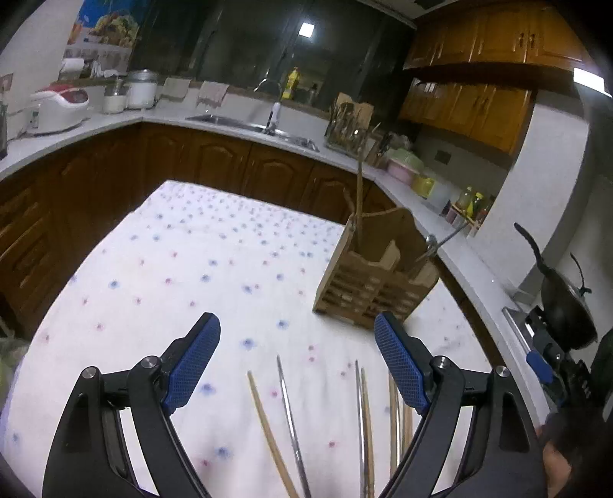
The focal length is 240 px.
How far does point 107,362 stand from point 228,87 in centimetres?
181.3

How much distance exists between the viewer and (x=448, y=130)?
1.004 meters

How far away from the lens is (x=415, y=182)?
1423 mm

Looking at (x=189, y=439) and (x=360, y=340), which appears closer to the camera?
(x=189, y=439)

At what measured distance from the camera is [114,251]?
29.4 centimetres

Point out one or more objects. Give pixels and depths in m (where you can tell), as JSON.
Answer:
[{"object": "rice cooker", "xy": [59, 109]}, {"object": "dish rack", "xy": [347, 132], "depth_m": 1.431}, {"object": "wooden utensil caddy", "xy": [377, 272], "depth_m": 0.295}, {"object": "black pan", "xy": [563, 303]}, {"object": "wooden chopstick", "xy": [359, 199]}, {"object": "metal spoon", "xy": [432, 245], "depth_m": 0.330}]

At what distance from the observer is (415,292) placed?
0.978 ft

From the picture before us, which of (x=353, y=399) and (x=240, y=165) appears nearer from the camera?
(x=353, y=399)

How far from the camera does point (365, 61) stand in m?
1.404

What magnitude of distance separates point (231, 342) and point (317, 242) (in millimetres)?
317

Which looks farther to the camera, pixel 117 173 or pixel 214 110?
pixel 214 110

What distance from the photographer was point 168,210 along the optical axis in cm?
43.3

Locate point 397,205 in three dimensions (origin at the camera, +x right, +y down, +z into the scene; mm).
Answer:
(463, -209, 983)

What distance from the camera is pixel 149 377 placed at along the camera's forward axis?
0.061 metres

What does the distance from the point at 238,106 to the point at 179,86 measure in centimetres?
52.5

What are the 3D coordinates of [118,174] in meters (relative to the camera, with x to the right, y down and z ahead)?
(-0.979, -0.429, 0.994)

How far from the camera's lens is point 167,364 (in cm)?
6.9

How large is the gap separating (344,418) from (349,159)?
60.06 inches
